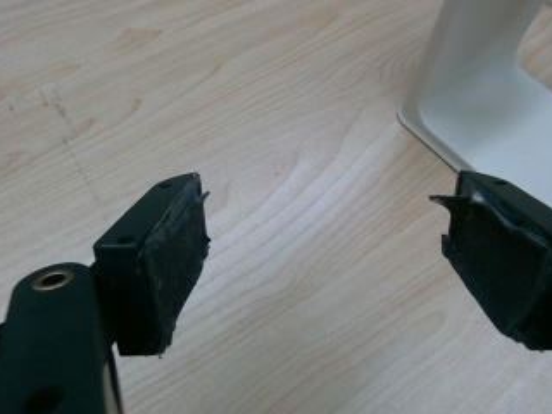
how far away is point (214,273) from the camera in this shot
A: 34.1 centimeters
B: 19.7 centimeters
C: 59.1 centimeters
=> B
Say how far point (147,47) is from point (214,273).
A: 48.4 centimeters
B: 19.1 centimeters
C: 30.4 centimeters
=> B
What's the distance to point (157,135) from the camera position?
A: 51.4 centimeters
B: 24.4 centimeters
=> B
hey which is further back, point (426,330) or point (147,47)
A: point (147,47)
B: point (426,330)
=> A
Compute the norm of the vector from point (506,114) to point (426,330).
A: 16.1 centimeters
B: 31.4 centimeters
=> A
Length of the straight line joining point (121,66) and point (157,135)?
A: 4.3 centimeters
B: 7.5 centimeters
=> B
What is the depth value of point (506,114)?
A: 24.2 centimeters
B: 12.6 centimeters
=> A
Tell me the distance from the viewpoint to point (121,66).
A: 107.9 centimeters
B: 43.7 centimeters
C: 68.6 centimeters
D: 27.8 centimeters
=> D
